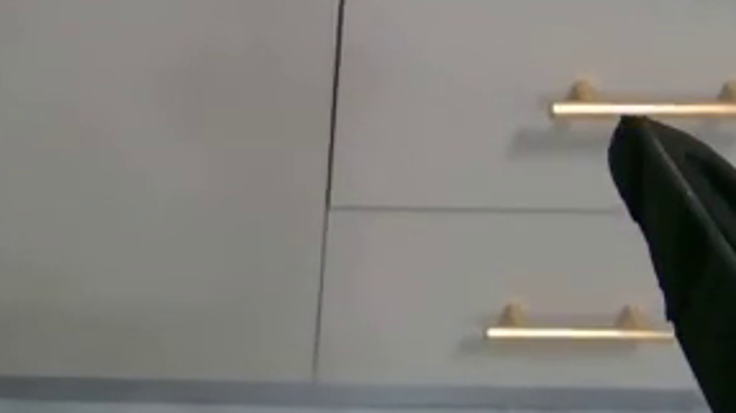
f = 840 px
line length point column 380, row 242 to point column 142, row 283 (cm) = 17.8
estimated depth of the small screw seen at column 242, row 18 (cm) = Not found.
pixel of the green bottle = Not in frame.
drawer fronts (x, y) = column 655, row 32
sensor-to-point column 24, row 365 distance (cm) = 67.1
